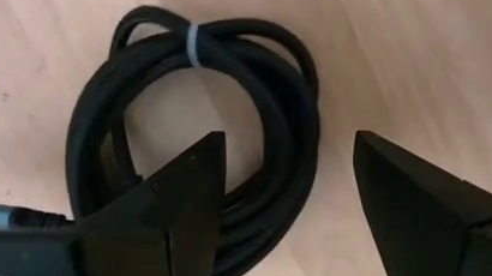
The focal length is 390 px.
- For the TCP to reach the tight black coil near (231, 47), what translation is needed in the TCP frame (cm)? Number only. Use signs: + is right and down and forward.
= [-1.7, -3.0, 0.3]
